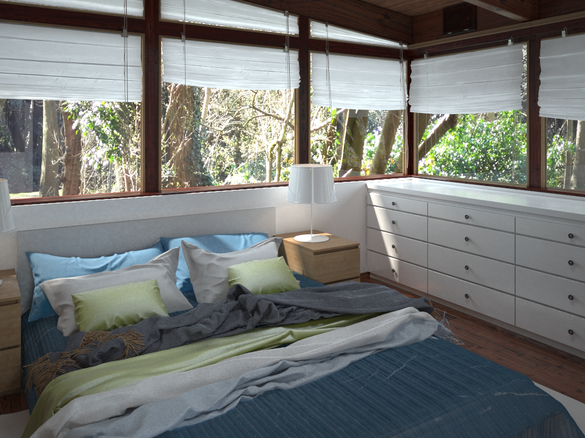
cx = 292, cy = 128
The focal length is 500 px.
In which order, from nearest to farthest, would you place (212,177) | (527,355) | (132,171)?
(527,355), (132,171), (212,177)

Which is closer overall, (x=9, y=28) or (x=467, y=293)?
(x=9, y=28)

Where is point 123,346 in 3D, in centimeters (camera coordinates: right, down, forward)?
(-79, 101, 232)

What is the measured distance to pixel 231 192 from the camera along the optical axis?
3951 millimetres

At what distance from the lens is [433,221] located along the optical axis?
13.1ft

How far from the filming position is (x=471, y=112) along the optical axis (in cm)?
442

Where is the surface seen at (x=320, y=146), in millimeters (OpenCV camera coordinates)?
(254, 167, 4572)

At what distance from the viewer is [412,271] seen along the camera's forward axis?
13.7ft

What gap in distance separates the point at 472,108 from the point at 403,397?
2.95 meters

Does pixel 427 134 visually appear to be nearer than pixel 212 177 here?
No

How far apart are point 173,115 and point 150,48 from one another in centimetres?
53

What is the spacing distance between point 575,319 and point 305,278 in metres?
1.73

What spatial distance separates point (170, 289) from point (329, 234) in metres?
1.55

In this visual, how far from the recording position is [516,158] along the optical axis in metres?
4.15

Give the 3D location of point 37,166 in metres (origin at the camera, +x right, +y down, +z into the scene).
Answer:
(-1.71, 0.26, 3.35)

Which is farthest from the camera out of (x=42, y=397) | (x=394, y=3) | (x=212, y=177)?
(x=394, y=3)

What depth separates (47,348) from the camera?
253cm

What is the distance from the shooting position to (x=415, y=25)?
5197 millimetres

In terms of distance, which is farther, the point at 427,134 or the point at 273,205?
the point at 427,134

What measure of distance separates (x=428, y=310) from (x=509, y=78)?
2175 millimetres

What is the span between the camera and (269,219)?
409 centimetres

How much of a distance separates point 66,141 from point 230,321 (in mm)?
1777

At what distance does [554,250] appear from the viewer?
124 inches
